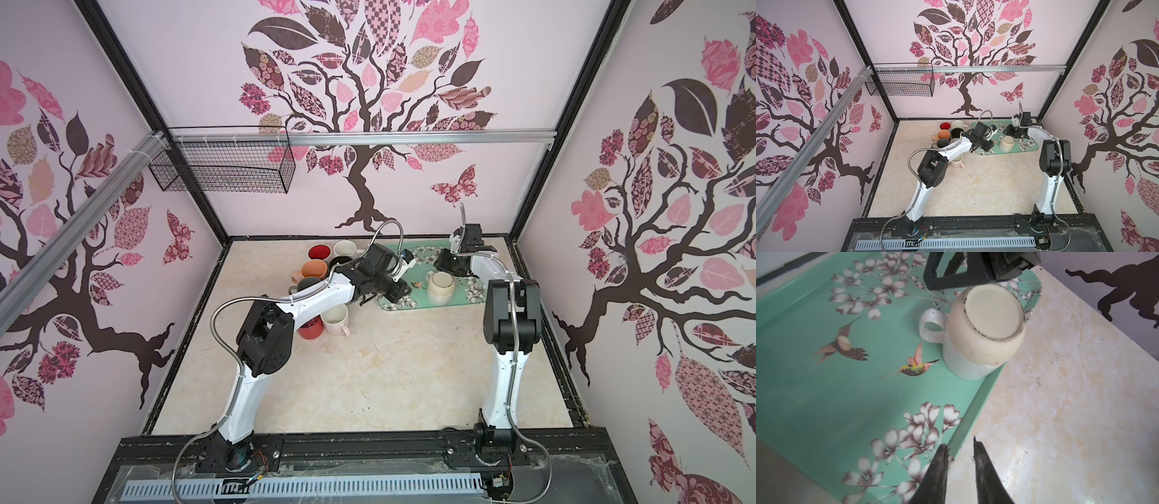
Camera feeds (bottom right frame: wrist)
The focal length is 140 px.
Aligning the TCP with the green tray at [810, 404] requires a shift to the left.
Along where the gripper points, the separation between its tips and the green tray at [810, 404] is 74 mm.
